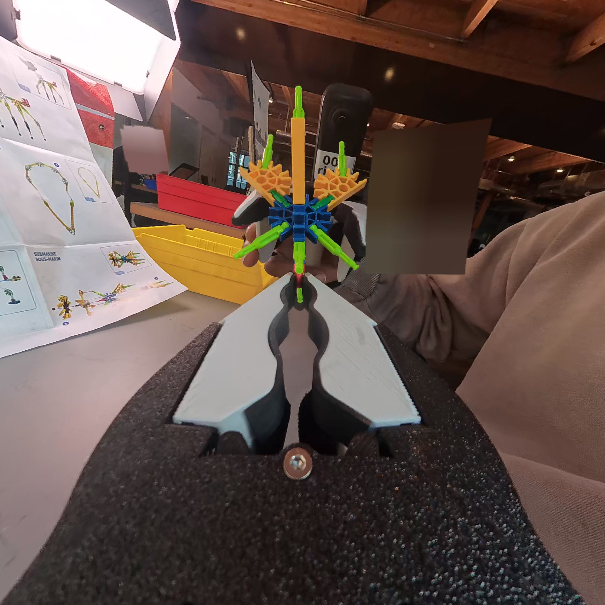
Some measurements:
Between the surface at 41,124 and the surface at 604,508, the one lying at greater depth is the surface at 41,124.
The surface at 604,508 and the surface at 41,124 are 0.726 metres apart.
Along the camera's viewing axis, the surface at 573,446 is 0.180 metres out.
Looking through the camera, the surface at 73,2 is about 0.411 metres away.
